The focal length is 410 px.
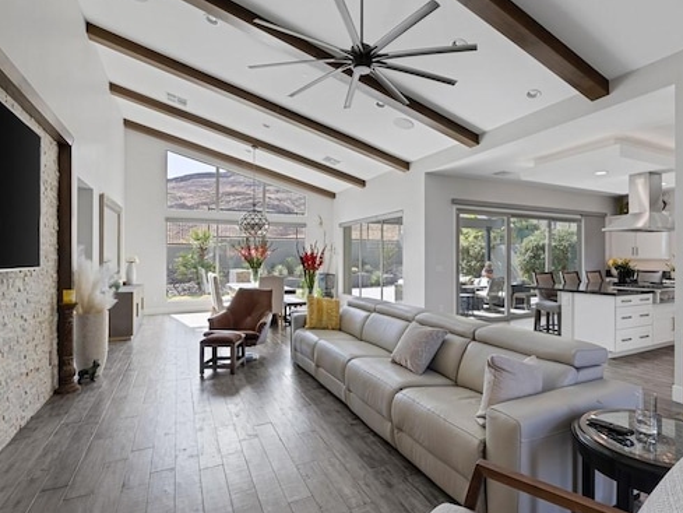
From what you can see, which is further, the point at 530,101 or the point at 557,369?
the point at 530,101

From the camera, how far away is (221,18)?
432cm

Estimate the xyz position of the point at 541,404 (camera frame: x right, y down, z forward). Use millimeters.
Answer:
(978, 723, 1917)

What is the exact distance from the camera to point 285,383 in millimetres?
4313

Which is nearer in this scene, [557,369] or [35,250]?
[557,369]

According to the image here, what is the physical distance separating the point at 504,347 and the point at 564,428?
845 millimetres

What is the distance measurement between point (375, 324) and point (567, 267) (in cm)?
641

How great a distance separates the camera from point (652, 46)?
3.45 m

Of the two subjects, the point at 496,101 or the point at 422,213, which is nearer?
the point at 496,101

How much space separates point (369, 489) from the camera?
2290 mm

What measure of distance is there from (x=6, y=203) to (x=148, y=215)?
7428 mm

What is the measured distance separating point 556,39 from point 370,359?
3.30 meters

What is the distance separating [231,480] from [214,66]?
17.1ft

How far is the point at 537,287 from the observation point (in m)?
6.70

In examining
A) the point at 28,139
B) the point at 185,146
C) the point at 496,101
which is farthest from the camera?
the point at 185,146

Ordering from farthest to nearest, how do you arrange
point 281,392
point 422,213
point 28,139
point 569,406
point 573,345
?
point 422,213 > point 281,392 > point 28,139 > point 573,345 > point 569,406

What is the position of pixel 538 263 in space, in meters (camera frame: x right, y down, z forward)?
(4.16, 0.15, 8.34)

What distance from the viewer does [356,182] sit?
9417mm

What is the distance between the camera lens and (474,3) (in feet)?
10.6

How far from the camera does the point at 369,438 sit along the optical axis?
2.94m

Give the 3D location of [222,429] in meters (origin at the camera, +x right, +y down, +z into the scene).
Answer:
(-0.89, 1.32, 3.22)

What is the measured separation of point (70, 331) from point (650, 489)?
4.77m

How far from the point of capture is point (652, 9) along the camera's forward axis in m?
3.07
